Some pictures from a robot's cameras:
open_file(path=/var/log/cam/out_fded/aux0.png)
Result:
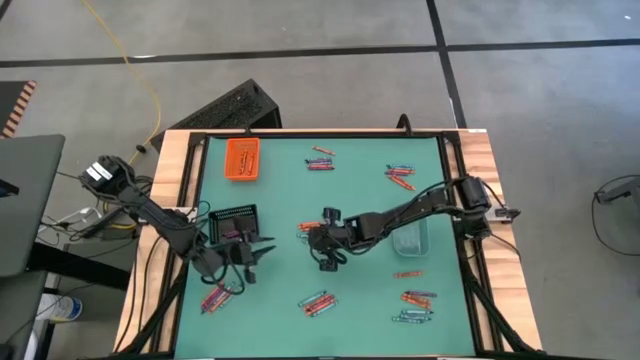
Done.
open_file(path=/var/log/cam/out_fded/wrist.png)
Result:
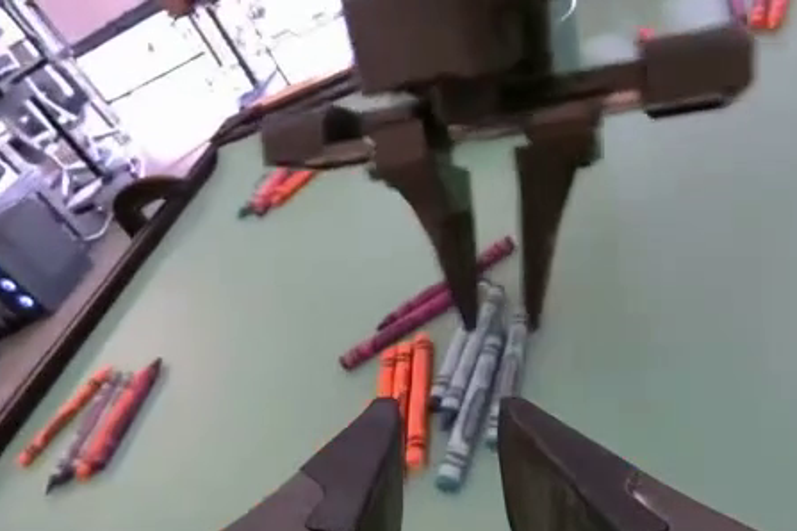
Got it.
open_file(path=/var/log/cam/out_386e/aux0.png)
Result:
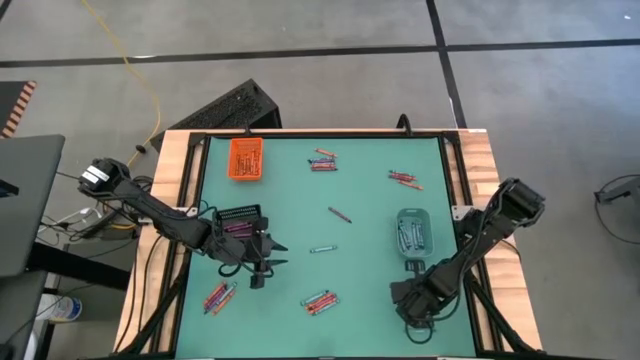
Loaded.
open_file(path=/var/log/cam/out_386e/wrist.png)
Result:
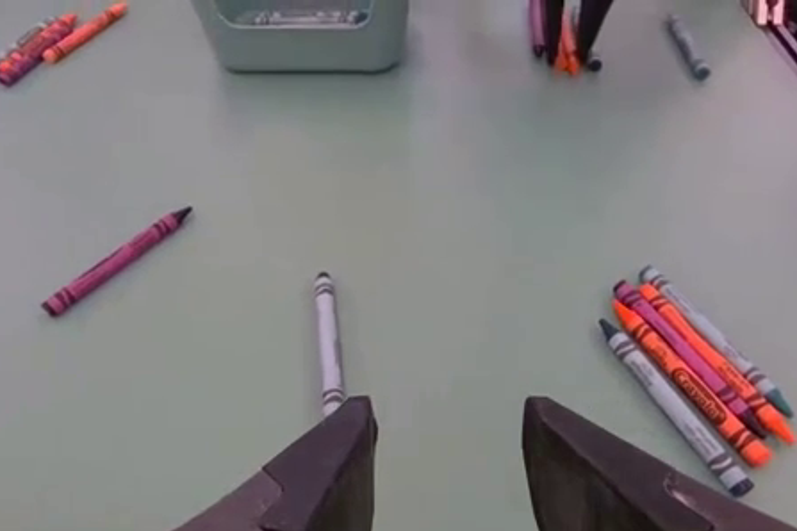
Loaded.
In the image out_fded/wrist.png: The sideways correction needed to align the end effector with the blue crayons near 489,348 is 35 mm right.
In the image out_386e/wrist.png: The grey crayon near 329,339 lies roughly 172 mm from the fingertips.
